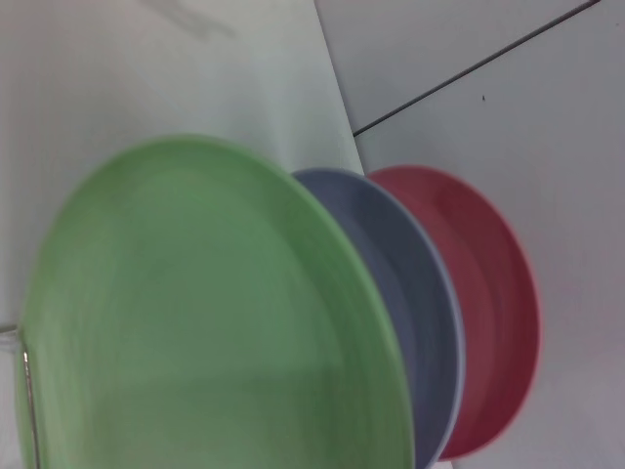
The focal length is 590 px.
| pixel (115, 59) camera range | 39.6 cm |
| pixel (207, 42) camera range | 45.4 cm |
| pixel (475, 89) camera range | 46.6 cm |
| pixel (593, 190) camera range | 41.3 cm |
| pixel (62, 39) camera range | 37.3 cm |
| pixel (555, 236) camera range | 43.9 cm |
